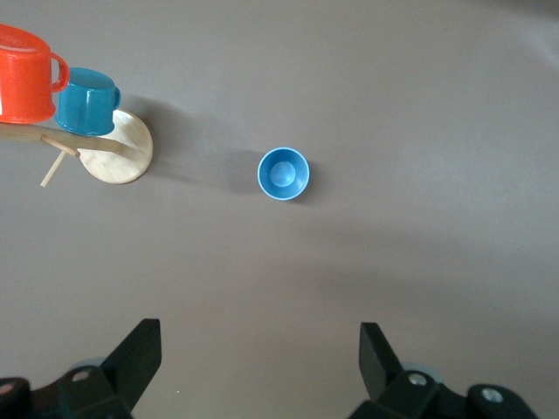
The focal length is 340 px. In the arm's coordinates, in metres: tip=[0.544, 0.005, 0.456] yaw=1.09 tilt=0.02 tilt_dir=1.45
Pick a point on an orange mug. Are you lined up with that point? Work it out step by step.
Orange mug: pixel (28, 87)
Going straight down, the gripper lands at: (272, 226)
Offset right in the picture ≈ -0.228 m
Offset up in the picture ≈ 0.174 m
Picture right, in the arm's axes = (cos(yaw), sin(yaw)) = (cos(1.09), sin(1.09)) = (0.462, 0.887)
Picture up, in the arm's axes = (-sin(yaw), cos(yaw)) = (-0.887, 0.462)
Move = offset right × picture right + offset up × picture up = -0.228 × (0.462, 0.887) + 0.174 × (-0.887, 0.462) = (-0.260, -0.122) m
Goal = tip + move = (0.544, 0.005) + (-0.260, -0.122) = (0.284, -0.117) m
Distance to move = √((-0.260)² + (-0.122)²) = 0.287 m
Lined up (within 0.02 m)? 0.287 ≥ 0.02, so no
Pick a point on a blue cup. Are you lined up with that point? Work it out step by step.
Blue cup: pixel (88, 102)
Going straight down, the gripper lands at: (272, 226)
Offset right in the picture ≈ -0.238 m
Offset up in the picture ≈ 0.190 m
Picture right, in the arm's axes = (cos(yaw), sin(yaw)) = (cos(1.09), sin(1.09)) = (0.462, 0.887)
Picture up, in the arm's axes = (-sin(yaw), cos(yaw)) = (-0.887, 0.462)
Move = offset right × picture right + offset up × picture up = -0.238 × (0.462, 0.887) + 0.190 × (-0.887, 0.462) = (-0.278, -0.123) m
Goal = tip + move = (0.544, 0.005) + (-0.278, -0.123) = (0.266, -0.118) m
Distance to move = √((-0.278)² + (-0.123)²) = 0.304 m
Lined up (within 0.02 m)? 0.304 ≥ 0.02, so no
